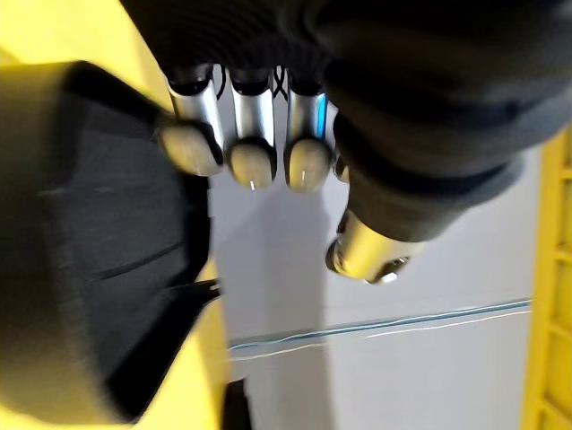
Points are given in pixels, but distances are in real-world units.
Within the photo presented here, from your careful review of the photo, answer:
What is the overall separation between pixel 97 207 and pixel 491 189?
0.447ft

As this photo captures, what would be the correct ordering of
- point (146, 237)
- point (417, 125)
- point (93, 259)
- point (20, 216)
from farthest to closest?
point (146, 237), point (93, 259), point (20, 216), point (417, 125)

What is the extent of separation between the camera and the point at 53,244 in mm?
87

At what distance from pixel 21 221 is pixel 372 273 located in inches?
4.65

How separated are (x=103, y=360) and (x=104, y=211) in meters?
0.06

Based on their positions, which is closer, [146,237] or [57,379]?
[57,379]

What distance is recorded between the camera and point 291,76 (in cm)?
9.6

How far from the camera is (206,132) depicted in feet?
0.33

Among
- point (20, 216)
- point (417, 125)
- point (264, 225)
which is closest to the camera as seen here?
point (417, 125)

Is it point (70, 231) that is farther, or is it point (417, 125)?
point (70, 231)

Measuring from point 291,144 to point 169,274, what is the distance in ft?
0.47

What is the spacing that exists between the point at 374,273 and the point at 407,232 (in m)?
0.04

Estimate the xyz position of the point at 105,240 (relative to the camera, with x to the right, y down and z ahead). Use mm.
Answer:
(-79, 11, 120)

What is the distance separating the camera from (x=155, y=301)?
6.71 inches

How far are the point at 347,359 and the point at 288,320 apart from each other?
0.26 m

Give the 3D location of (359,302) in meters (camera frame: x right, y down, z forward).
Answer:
(0.235, 0.282, 0.848)

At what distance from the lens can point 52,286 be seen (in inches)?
3.40

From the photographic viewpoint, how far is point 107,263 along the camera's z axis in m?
0.12

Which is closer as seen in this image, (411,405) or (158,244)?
(158,244)

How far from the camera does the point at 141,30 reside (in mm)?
66

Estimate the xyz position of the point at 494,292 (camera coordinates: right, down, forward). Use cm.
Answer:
(73.7, 27.2, 91.9)

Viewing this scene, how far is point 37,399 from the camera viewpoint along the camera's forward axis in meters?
0.09

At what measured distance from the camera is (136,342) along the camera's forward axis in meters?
0.14
